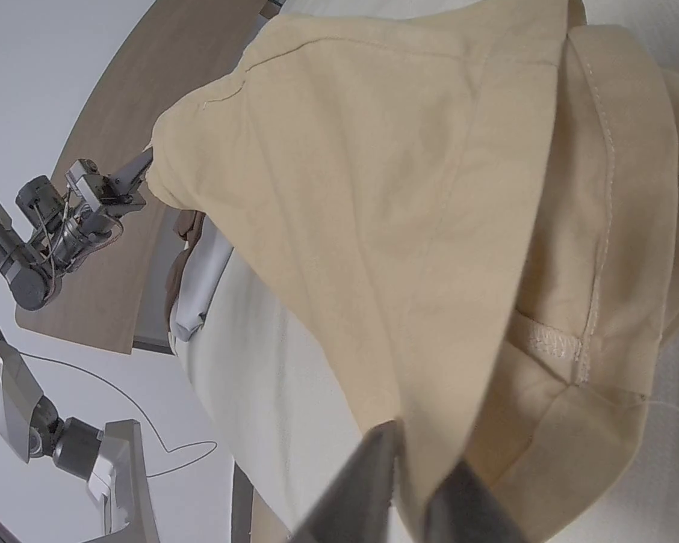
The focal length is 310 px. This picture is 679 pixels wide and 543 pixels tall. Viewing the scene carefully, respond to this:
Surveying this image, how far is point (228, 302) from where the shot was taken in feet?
1.378

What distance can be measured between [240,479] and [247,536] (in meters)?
0.301

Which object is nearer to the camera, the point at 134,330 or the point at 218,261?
the point at 218,261

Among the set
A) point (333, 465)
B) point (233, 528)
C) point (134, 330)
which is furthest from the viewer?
point (233, 528)

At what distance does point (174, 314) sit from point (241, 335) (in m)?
0.326

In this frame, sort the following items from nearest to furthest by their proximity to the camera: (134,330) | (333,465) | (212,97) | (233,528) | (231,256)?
(333,465), (212,97), (231,256), (134,330), (233,528)

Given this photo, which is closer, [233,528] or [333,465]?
[333,465]

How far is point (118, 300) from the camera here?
2.893ft

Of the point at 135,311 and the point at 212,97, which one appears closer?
the point at 212,97

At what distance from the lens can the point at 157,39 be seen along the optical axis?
2.988ft

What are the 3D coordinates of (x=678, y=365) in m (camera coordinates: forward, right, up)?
(0.051, 0.090, -0.027)

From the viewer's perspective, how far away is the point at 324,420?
19.0cm

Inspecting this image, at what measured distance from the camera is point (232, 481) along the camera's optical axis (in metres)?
1.125

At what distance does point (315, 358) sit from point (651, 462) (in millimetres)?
192

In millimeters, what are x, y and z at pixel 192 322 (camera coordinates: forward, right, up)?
(524, -253, -86)

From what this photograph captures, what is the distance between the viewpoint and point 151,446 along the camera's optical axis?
97.5 centimetres

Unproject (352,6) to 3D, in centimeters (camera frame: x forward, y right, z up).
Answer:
(36.6, 0.1, 37.9)

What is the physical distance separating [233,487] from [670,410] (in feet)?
4.810

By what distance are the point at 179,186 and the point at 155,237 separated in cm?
77.4

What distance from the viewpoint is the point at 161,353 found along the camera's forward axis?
3.182 feet

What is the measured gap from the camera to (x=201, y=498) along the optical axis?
1.057m

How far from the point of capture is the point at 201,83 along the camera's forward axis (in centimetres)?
101.0

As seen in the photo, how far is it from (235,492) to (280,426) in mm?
1259
